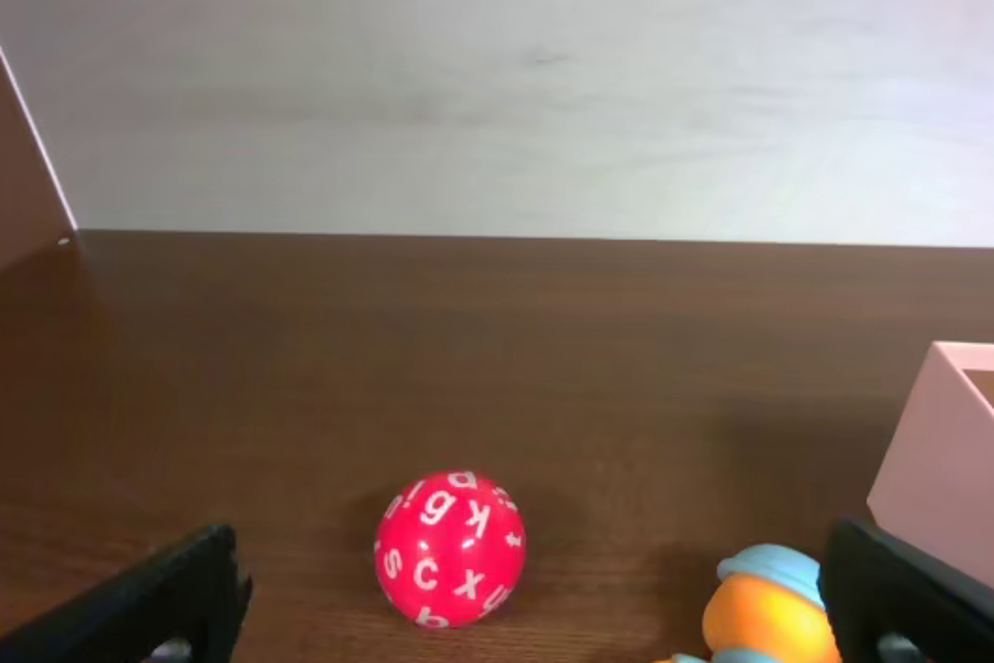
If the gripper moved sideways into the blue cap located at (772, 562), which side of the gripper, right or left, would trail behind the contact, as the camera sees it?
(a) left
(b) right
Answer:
(a)
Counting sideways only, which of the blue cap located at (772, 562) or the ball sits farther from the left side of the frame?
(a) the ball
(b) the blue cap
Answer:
(b)
